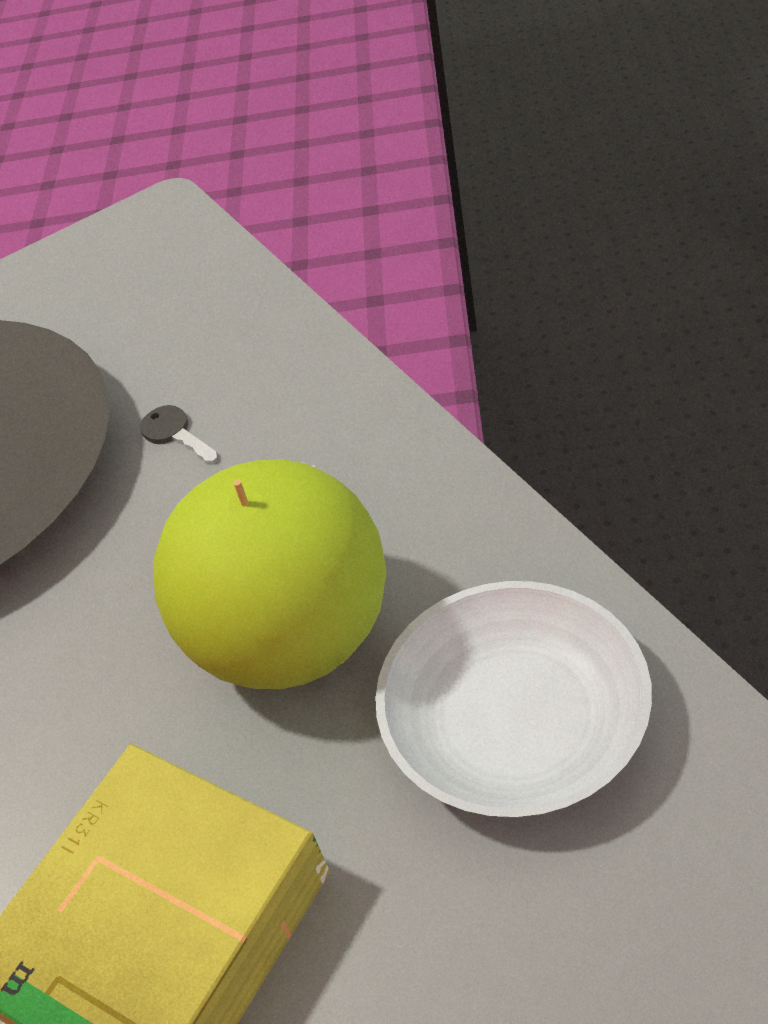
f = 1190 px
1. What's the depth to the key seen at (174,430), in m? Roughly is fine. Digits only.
0.52
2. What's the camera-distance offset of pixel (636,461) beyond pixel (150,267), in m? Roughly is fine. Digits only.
1.11
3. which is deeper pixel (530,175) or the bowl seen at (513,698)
pixel (530,175)
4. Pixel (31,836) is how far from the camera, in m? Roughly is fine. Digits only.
0.40
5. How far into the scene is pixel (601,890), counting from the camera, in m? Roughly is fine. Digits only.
0.36
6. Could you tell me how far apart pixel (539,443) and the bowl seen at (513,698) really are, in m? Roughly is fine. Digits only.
1.39
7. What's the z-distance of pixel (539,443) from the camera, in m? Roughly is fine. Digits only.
1.77
